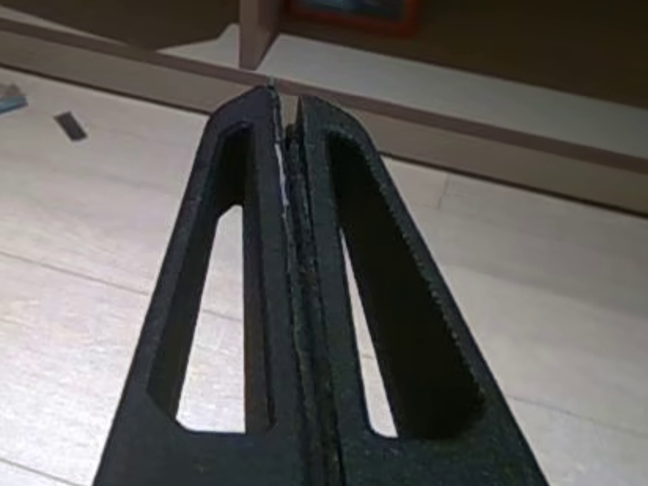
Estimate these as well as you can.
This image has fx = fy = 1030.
Input: how far is point 312,44 from point 228,14 in real life
Output: About 0.103 m.
Input: How far is it from point 131,225 over to point 79,208?
Output: About 0.057 m.
Input: What depth would a depth sensor at the camera report for point 422,81?
Output: About 1.060 m.
Input: How far would I have to move to get from point 475,203 to point 571,90 in a straight line?
Output: About 0.151 m.
Input: Give me the range from the camera to point 475,203.
Output: About 1.059 m.
